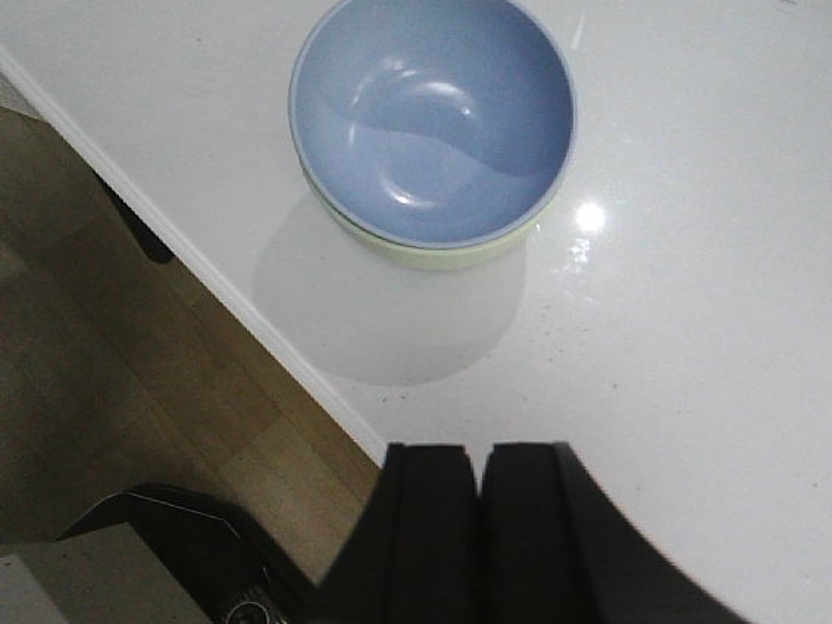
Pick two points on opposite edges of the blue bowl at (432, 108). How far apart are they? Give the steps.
True size ≈ 13.2 cm
Opposite edges: (298, 55), (560, 168)
Size in pixels = sqrt((560 - 298)^2 + (168 - 55)^2) = 285 px
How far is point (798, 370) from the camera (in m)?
0.38
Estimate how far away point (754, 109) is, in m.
0.44
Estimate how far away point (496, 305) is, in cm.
38.1
